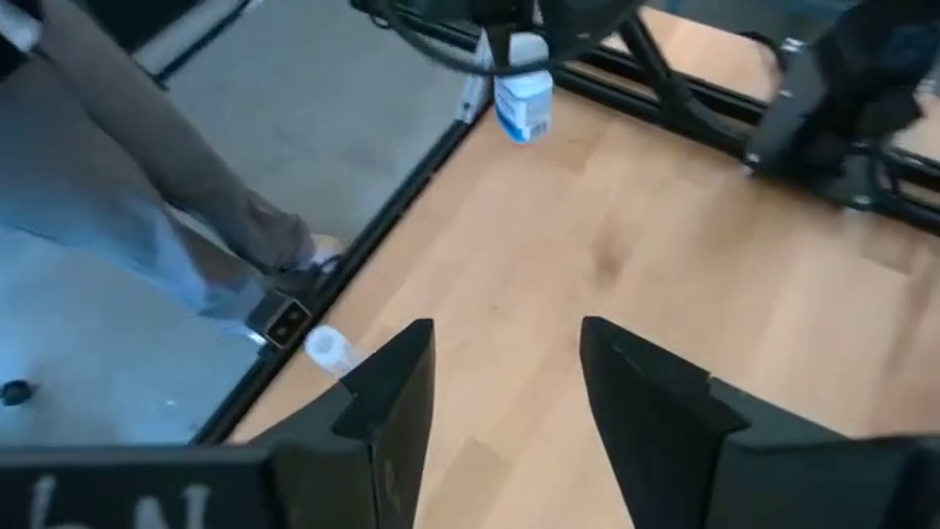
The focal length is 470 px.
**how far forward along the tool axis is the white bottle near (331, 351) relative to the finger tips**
266 mm from the fingertips.

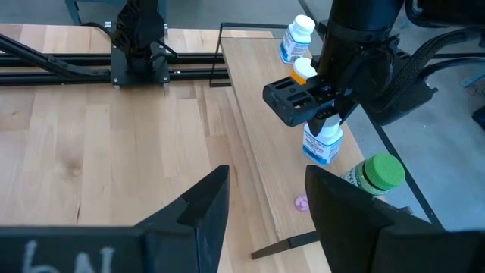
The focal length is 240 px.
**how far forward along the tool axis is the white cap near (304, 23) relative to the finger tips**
401 mm from the fingertips.

